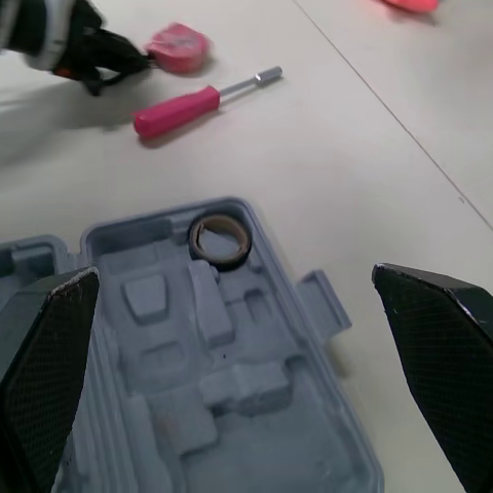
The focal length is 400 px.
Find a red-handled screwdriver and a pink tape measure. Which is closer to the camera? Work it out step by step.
Red-handled screwdriver: at (177, 112), depth ≈ 34.3 cm
Pink tape measure: at (179, 48), depth ≈ 39.5 cm
Compare the depths: 34.3 < 39.5
Closer to the camera: red-handled screwdriver
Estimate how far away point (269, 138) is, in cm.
35.9
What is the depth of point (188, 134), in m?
0.353
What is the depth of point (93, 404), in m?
0.206
